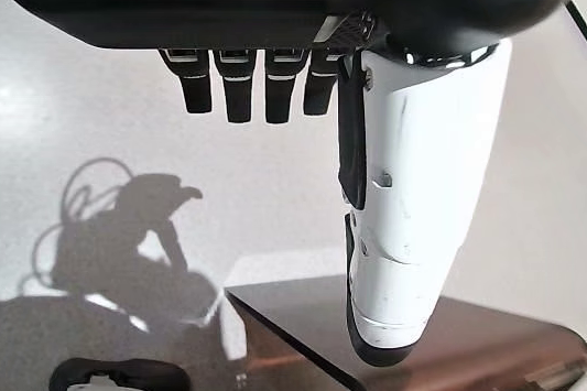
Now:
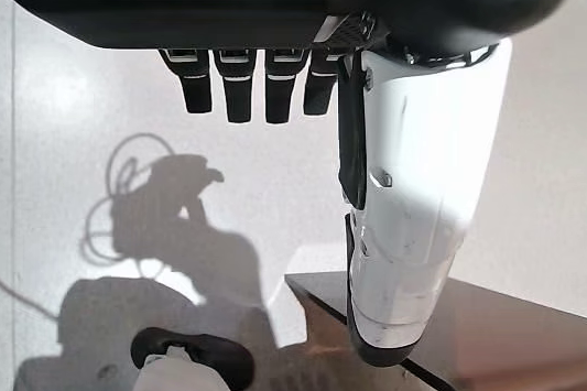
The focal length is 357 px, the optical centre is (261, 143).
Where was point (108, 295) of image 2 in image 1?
[26, 320]
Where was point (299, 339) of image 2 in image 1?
[238, 355]
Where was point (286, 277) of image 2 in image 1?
[226, 290]
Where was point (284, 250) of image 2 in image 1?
[223, 263]
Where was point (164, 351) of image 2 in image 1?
[87, 381]
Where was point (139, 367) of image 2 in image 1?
out of view
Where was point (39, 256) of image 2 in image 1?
out of view
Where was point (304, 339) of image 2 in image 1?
[244, 354]
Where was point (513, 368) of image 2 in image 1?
[431, 360]
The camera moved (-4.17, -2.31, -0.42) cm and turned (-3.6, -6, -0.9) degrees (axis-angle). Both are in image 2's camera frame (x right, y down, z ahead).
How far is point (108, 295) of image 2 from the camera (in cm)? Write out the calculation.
Same point in image 1: (26, 320)
Lens distortion: small
With the camera's turn undone = (26, 320) rotated by (3.6, 6, 0.9) degrees = (79, 280)
Shift in x = 79 − 108 = -29 px
Pixels from centre = 79 − 261 = -182 px
Depth = (focal length × move right − pixels from centre × move ahead) / shift = (357 × (-4.17) − (-182) × (-0.42)) / (-29) = (-1488.69 − 76.44) / (-29) = -1565.13 / (-29) = 54.0 cm
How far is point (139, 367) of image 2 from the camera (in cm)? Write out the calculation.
Same point in image 1: out of view, so can't triangulate
Depth by eye ≈ 51.7 cm
